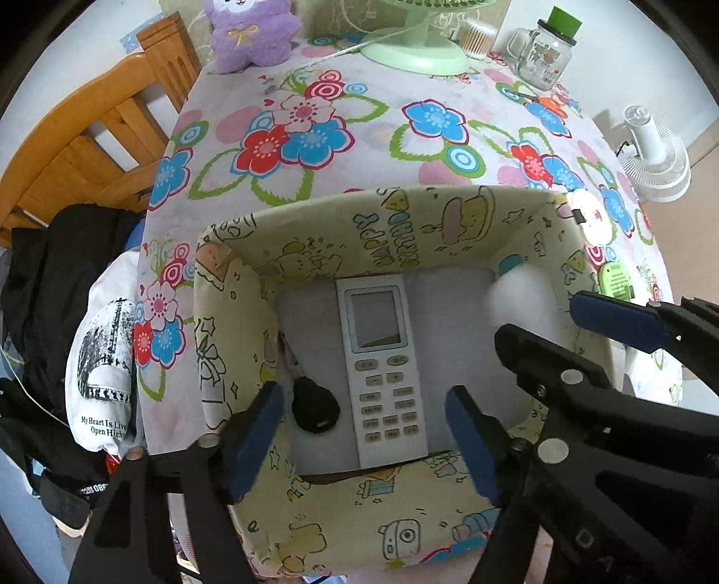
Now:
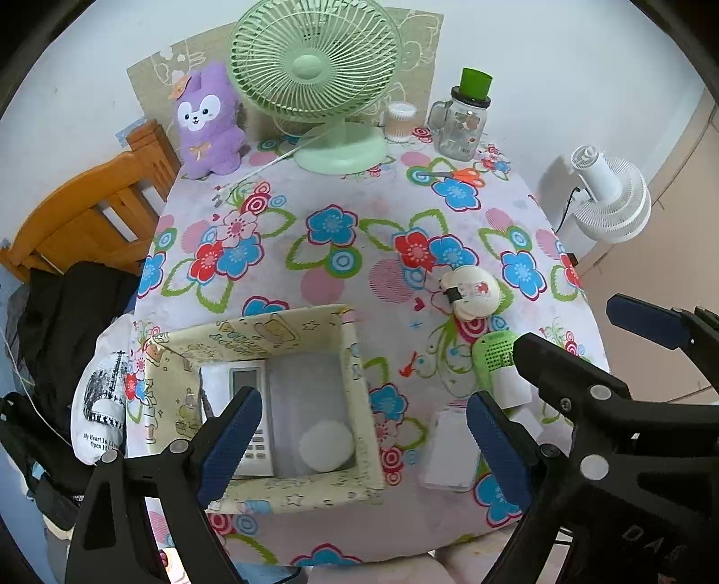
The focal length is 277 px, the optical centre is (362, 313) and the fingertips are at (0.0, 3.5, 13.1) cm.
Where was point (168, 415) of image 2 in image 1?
[242, 378]
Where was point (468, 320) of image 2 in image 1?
[591, 245]
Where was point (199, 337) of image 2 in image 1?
[330, 220]
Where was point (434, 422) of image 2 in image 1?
[609, 352]
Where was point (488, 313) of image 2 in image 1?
[605, 241]
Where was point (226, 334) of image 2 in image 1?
[390, 214]
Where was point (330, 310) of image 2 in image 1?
[545, 197]
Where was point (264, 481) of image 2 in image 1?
[425, 464]
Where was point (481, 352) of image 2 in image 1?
[607, 281]
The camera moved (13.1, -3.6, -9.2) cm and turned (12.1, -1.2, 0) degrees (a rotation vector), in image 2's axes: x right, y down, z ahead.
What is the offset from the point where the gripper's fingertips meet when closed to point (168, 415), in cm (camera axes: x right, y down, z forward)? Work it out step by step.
Same point in image 1: (242, 378)
Lens distortion: too large to triangulate
Depth: about 19.9 cm
Right of the camera: about -18.1 cm
Down from the camera: about 9.5 cm
From the fingertips = (right, down, depth) - fingertips = (-18.1, 9.5, 19.9) - (0.0, 3.5, 13.1) = (-18.1, 6.0, 6.8) cm
If I closed now, would that point be between the fingertips? no
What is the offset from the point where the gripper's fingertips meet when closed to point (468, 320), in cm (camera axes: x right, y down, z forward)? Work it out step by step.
Same point in image 1: (591, 245)
Lens distortion: too large to triangulate
Depth: about 31.3 cm
Right of the camera: about 12.6 cm
Down from the camera: about 0.8 cm
From the fingertips = (right, down, depth) - fingertips = (12.6, 0.8, 31.3) - (0.0, 3.5, 13.1) = (12.6, -2.7, 18.2) cm
If I closed now, would that point be between the fingertips? no
